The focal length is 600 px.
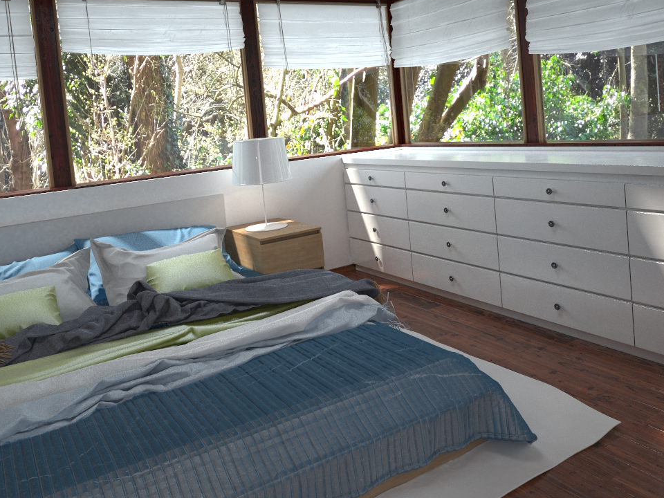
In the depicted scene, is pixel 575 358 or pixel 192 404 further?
pixel 575 358

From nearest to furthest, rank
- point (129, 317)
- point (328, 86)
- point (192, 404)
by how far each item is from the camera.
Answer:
1. point (192, 404)
2. point (129, 317)
3. point (328, 86)

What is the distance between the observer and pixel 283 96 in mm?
4431

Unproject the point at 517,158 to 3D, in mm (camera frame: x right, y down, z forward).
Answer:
(1040, -503, 3352)

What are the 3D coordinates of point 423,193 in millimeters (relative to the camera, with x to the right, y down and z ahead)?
(587, -356, 3866)

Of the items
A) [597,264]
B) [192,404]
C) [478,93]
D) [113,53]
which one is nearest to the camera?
[192,404]

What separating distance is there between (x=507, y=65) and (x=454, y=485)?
9.23ft

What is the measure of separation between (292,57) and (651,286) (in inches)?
112

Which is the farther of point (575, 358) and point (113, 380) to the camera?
point (575, 358)

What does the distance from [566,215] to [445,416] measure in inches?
53.1

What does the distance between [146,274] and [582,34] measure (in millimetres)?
2781

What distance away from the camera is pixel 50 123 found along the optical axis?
3627 millimetres

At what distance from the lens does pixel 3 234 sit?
3456mm

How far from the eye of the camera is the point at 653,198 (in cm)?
258

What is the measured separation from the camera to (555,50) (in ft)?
11.5

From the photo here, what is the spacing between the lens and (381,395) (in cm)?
212

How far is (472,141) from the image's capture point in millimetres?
4381

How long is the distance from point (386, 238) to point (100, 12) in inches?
95.9

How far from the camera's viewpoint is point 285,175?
3.83 metres

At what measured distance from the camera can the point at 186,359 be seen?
7.80 feet

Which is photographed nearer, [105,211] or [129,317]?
[129,317]

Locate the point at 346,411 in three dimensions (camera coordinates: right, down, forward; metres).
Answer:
(0.04, 0.51, 2.04)

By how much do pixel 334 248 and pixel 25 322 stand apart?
2364 millimetres
